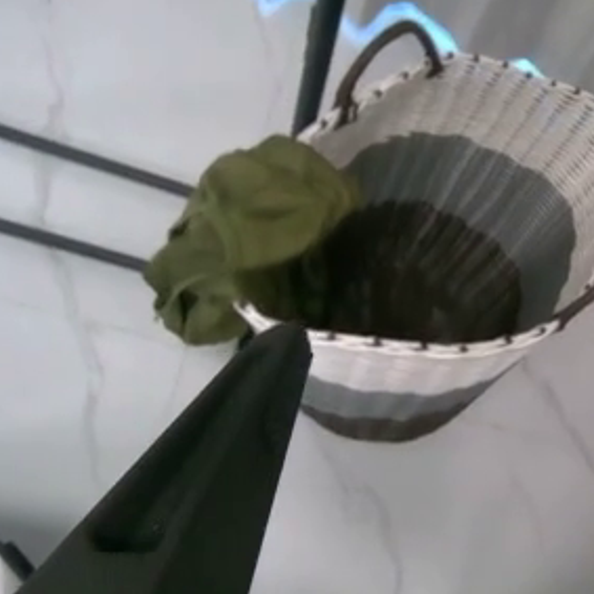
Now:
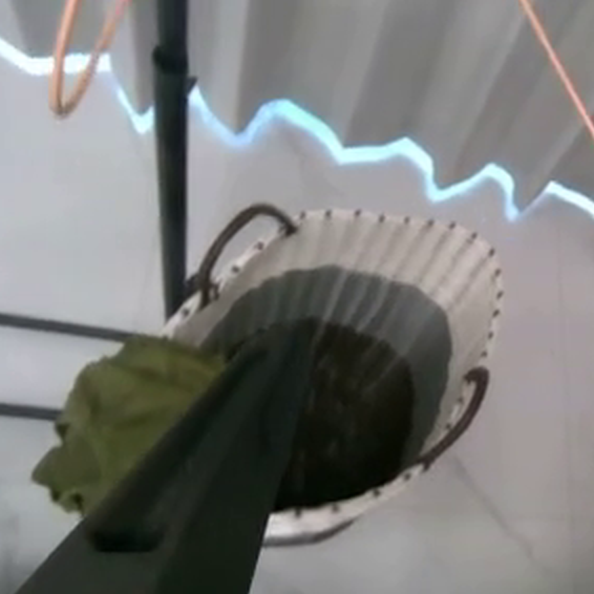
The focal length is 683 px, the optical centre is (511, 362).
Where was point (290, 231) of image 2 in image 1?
[435, 71]
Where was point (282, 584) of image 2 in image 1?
[356, 480]
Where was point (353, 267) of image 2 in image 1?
[481, 142]
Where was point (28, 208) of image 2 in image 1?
[149, 68]
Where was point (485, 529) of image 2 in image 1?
[571, 462]
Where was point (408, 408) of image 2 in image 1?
[512, 315]
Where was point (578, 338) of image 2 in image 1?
out of view
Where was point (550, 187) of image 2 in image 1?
out of view
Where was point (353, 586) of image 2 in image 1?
[430, 495]
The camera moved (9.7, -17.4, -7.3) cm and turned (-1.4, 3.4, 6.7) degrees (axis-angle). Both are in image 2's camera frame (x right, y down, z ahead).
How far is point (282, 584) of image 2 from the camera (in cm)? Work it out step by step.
Same point in image 1: (356, 480)
Lens distortion: small
With the camera's turn undone = (356, 480) rotated by (1.4, -3.4, -6.7) degrees = (328, 484)
Disparity in y = 484 - 584 = -100 px
Pixels from centre = 484 - 362 = 122 px
Depth = (focal length · move down - pixels from centre · move ahead) / disparity = (683 · (-17.4) - 122 · (-7.3)) / (-100) = (-11884.2 - (-890.6)) / (-100) = -10993.6 / (-100) = 109.9 cm
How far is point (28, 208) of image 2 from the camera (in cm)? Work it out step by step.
Same point in image 1: (149, 68)
Lens distortion: too large to triangulate
Depth ≈ 112.1 cm
